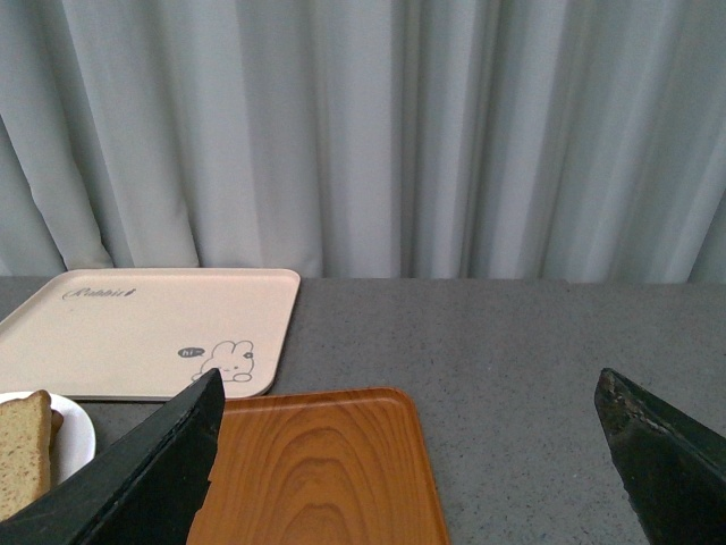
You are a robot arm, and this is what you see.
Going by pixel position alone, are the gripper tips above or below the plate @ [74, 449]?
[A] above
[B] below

A

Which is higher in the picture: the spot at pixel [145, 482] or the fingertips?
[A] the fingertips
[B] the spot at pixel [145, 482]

A

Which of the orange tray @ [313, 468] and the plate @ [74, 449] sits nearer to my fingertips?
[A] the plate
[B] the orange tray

B

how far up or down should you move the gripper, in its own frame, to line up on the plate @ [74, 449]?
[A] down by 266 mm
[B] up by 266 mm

A

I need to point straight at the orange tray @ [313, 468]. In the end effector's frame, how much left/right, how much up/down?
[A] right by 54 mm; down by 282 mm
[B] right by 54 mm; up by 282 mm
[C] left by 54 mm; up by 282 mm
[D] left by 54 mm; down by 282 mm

D

